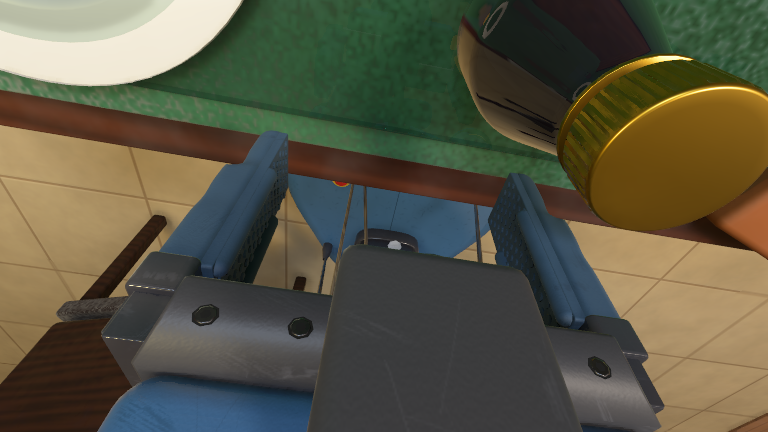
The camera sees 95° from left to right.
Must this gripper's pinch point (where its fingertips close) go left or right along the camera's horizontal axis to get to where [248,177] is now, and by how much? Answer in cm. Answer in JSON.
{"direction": "left", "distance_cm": 5.0}

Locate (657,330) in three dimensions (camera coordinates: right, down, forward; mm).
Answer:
(1271, 532, 1631)

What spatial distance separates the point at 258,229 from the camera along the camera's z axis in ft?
0.400

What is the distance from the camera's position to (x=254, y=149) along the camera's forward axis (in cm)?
13.1

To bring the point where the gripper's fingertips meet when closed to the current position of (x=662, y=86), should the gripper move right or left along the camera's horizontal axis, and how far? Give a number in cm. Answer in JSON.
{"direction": "right", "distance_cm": 5.1}

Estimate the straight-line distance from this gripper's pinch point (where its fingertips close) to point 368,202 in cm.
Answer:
73.6

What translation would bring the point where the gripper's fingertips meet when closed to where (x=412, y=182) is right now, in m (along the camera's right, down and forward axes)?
(0.014, -0.007, 0.082)

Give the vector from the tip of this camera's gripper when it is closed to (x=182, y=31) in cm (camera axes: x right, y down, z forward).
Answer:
(-10.4, -7.4, 1.5)

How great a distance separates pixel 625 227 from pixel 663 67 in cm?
3.7

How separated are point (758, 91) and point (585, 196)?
0.113 feet

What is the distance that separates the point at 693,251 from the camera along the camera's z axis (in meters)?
1.312

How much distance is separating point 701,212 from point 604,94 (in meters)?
0.037

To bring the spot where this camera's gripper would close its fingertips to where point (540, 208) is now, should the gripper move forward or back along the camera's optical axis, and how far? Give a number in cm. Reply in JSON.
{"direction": "back", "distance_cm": 2.5}

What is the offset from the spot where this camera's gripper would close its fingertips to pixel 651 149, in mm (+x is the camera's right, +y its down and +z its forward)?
(52, 2, -82)

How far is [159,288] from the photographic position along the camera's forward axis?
0.078 metres

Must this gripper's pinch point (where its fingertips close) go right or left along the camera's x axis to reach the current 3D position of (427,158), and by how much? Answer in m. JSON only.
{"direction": "right", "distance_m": 0.022}

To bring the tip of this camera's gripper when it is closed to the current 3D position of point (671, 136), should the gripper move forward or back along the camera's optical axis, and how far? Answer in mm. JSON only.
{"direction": "back", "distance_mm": 84}

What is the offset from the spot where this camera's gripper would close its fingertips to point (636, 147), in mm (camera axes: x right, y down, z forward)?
(49, 2, -83)

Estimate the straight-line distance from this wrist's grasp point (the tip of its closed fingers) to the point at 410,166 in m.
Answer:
0.077

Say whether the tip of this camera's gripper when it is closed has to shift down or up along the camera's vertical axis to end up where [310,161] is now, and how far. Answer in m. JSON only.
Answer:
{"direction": "up", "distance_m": 0.020}
